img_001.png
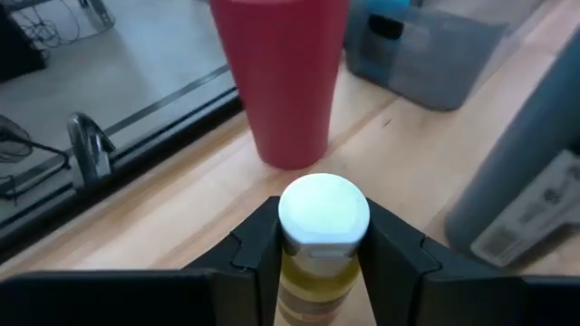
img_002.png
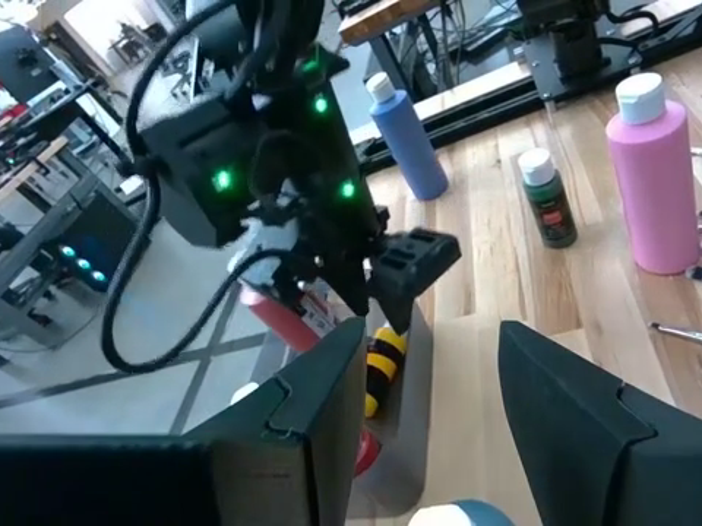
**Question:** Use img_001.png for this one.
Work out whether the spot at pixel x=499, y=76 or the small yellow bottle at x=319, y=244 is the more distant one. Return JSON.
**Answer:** {"value": "spot at pixel x=499, y=76"}

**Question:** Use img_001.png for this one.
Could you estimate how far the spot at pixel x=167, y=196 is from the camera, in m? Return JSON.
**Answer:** {"value_m": 0.224}

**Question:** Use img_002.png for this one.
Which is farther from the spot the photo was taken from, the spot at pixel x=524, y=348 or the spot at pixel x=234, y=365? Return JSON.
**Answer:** {"value": "spot at pixel x=234, y=365"}

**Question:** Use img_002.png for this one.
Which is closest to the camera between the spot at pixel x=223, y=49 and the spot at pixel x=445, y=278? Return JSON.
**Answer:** {"value": "spot at pixel x=223, y=49"}

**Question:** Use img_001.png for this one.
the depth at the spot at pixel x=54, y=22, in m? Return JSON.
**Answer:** {"value_m": 2.289}

